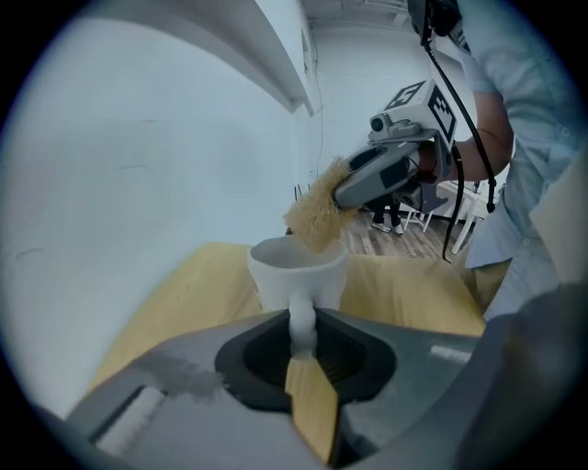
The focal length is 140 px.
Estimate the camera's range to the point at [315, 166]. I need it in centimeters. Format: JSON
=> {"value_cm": 175.9}
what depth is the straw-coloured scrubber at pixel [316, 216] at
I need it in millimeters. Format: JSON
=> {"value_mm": 123}
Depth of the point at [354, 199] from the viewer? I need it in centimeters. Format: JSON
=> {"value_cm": 12.1}
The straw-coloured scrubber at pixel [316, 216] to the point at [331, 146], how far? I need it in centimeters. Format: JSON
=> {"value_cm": 193.5}
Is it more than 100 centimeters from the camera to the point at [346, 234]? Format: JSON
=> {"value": true}
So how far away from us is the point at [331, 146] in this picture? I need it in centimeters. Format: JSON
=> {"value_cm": 160.6}
